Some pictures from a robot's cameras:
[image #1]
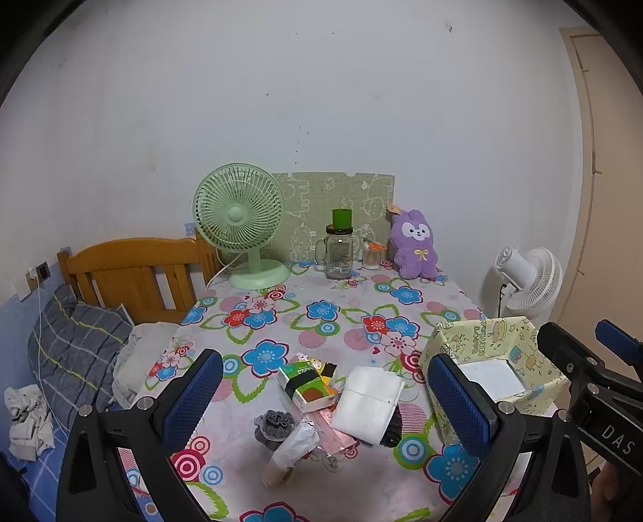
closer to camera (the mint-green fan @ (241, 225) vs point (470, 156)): mint-green fan @ (241, 225)
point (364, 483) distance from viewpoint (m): 0.209
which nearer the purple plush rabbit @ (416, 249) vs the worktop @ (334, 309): worktop
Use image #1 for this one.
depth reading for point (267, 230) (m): 0.547
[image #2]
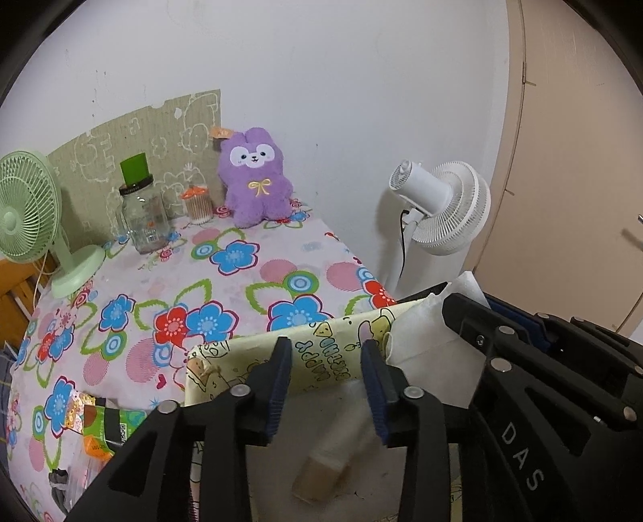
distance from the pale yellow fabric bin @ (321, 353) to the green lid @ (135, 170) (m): 0.419
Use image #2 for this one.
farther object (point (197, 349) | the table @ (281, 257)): table @ (281, 257)
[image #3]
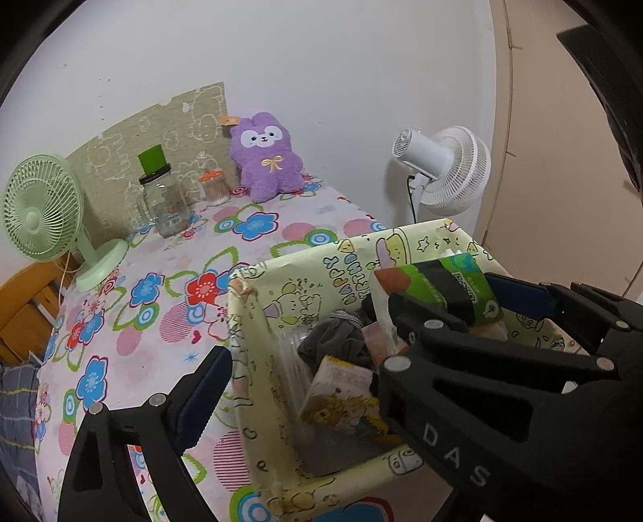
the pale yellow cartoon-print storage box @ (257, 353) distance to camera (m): 0.150
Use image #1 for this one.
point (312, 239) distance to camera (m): 0.770
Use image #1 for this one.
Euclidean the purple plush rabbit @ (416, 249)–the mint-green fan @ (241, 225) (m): 0.466
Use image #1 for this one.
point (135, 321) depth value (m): 0.822
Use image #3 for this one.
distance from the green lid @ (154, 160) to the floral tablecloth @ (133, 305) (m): 0.263
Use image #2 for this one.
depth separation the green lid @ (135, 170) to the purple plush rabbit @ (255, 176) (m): 0.122
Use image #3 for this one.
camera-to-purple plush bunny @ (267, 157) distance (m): 0.443
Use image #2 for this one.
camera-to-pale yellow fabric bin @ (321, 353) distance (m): 0.166
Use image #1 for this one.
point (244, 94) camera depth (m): 0.551
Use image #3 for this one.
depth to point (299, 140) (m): 0.565
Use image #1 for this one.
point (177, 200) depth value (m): 0.675
